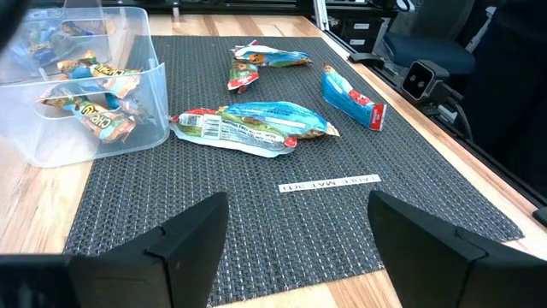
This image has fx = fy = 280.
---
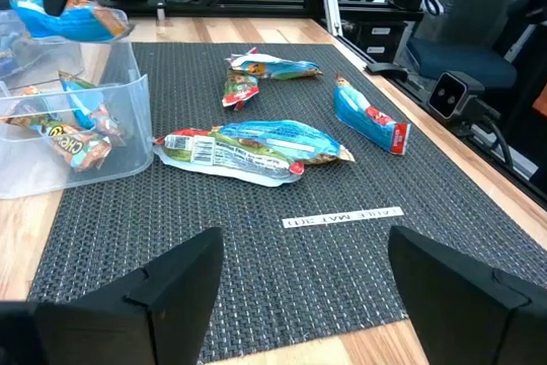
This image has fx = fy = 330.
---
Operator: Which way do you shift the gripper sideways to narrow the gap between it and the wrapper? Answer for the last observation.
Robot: Right
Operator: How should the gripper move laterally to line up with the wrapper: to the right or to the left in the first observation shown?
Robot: Right
